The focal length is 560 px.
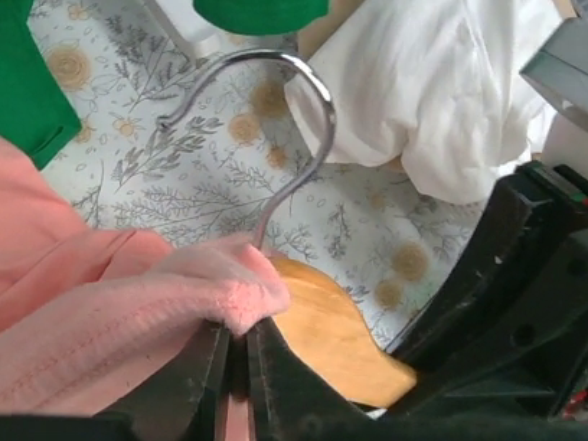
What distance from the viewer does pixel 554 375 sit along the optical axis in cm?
23.5

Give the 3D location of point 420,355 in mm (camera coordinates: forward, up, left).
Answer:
(242, -58, -53)

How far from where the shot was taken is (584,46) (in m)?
0.186

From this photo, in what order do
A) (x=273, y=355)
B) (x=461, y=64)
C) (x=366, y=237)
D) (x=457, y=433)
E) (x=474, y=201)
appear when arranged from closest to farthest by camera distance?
1. (x=457, y=433)
2. (x=273, y=355)
3. (x=461, y=64)
4. (x=474, y=201)
5. (x=366, y=237)

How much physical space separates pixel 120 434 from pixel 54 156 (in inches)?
16.99

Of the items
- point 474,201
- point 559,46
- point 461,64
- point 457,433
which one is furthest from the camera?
point 474,201

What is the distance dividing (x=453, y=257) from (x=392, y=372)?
1.207ft

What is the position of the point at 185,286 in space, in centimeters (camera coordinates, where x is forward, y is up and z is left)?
(12.8, -1.5, 2.5)

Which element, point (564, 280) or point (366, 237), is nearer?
point (564, 280)

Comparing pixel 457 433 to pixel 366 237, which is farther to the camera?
pixel 366 237

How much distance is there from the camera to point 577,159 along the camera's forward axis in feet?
0.734

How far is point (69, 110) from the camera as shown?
44.4 cm

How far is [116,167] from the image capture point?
0.459 metres

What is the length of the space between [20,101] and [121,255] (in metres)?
0.149

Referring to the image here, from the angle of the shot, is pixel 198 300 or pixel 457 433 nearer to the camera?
pixel 457 433

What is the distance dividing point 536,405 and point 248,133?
34.3cm

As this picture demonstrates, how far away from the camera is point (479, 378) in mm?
230

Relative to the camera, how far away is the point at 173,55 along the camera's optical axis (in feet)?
1.636

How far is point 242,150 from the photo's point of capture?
1.661 feet

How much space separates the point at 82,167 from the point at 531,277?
0.351 metres

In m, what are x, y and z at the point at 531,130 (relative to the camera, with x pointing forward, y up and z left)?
(0.408, 0.063, -0.165)

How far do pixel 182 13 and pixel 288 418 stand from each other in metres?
0.472

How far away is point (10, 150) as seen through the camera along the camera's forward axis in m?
0.405
